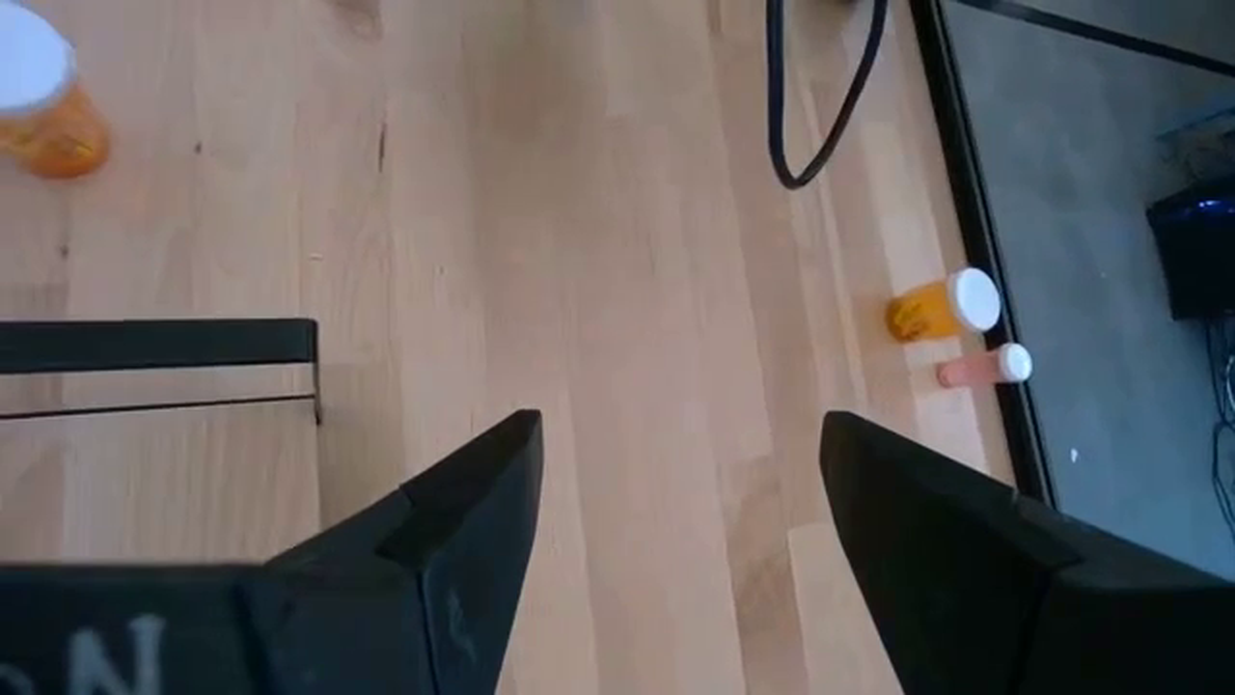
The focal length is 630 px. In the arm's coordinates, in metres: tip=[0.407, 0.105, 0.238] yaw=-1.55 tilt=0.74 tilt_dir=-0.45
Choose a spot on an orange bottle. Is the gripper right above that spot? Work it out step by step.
Orange bottle: pixel (53, 128)
Where the gripper would land: (456, 505)
Error right in the picture ≈ -0.185 m
Error up in the picture ≈ 0.145 m
Picture right, in the arm's axes = (cos(yaw), sin(yaw)) = (cos(-1.55), sin(-1.55)) = (0.021, -1.000)
Picture up, in the arm's axes = (-sin(yaw), cos(yaw)) = (1.000, 0.021)
Move = error right × picture right + error up × picture up = -0.185 × (0.021, -1.000) + 0.145 × (1.000, 0.021) = (0.141, 0.188) m
New position = tip + move = (0.407, 0.105) + (0.141, 0.188) = (0.548, 0.293) m
Length of the move = √(0.141² + 0.188²) = 0.235 m
Lined up (within 0.02 m)? 0.235 ≥ 0.02, so no
